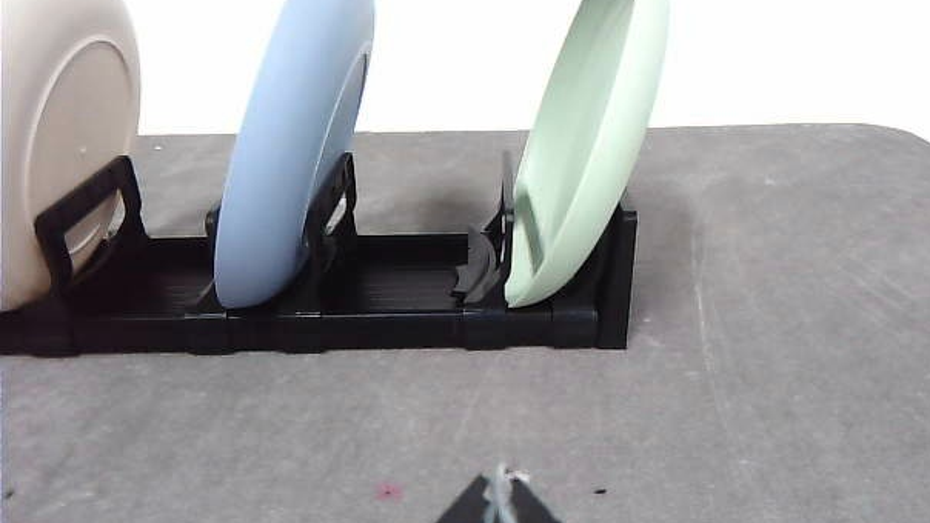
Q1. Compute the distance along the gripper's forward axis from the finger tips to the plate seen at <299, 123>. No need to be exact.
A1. 20 cm

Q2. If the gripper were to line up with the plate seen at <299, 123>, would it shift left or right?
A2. Left

